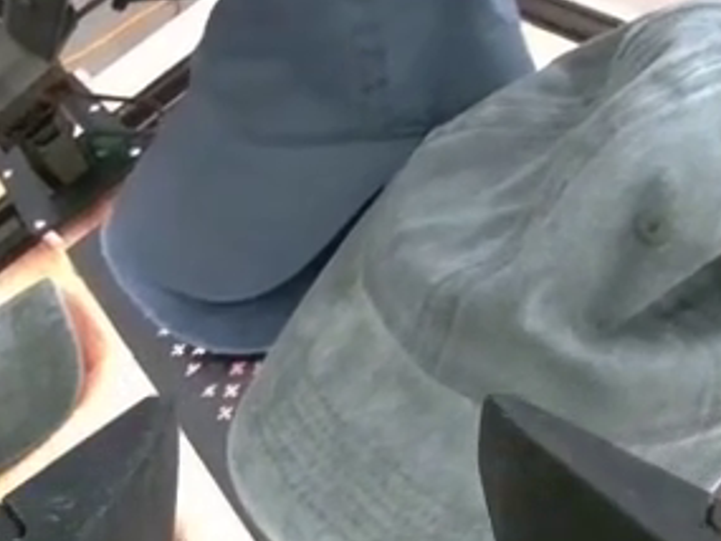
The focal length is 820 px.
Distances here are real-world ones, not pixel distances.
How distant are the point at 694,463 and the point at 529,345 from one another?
68mm

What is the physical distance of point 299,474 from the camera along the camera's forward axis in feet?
0.862

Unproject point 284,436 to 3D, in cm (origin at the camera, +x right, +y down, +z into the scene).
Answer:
(-2.6, 5.6, 27.4)

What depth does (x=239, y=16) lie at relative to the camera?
329 millimetres

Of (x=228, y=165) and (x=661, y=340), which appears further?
(x=228, y=165)

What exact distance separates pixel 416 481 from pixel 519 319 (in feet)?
0.187

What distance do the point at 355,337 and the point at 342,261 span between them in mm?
46

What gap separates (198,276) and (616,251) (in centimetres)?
18.8

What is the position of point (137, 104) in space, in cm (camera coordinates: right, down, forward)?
(-21.7, -16.1, 78.0)

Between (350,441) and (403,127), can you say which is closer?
(350,441)

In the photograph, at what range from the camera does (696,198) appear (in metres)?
0.210

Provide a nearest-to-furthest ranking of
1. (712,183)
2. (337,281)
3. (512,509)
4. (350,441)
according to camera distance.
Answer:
(512,509) → (712,183) → (350,441) → (337,281)

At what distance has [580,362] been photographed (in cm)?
23.0

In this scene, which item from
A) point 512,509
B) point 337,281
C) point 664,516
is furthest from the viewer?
point 337,281

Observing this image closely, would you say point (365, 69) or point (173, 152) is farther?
point (173, 152)

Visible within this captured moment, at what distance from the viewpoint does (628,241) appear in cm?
21.6

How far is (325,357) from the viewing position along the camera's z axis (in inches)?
11.12

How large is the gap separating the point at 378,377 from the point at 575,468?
177mm

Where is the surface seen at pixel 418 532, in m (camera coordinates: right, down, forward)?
(0.016, 0.075, 0.238)

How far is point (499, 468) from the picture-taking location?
0.101 m

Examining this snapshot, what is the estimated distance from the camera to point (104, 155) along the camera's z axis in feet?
2.417

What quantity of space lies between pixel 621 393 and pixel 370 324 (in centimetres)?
8.1

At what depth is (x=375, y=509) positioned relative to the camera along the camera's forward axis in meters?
0.244
